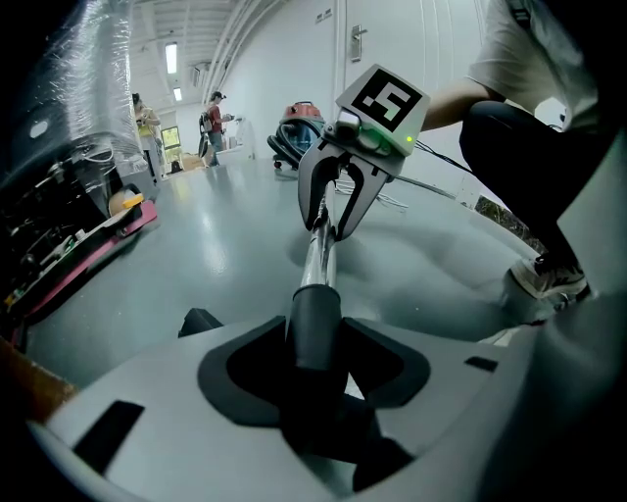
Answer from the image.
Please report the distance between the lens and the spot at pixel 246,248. 26.1 centimetres
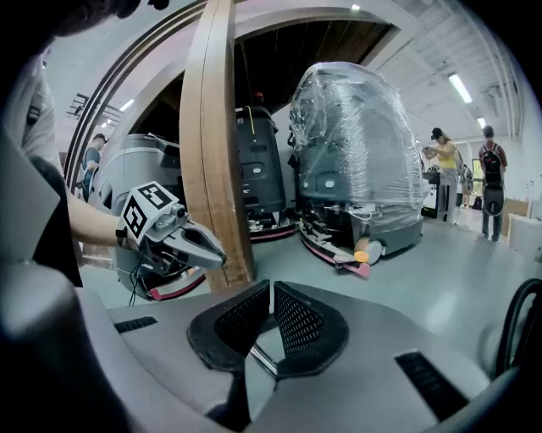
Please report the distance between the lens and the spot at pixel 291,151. 155.1 centimetres
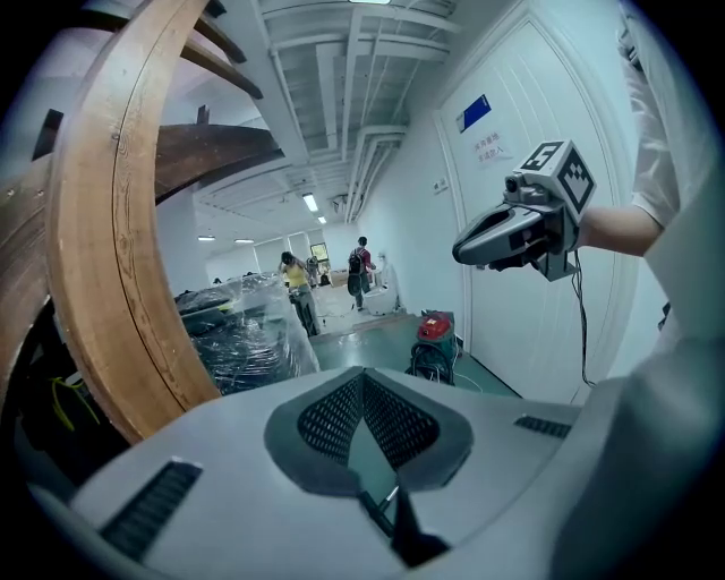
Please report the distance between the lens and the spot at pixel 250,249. 443.4 centimetres
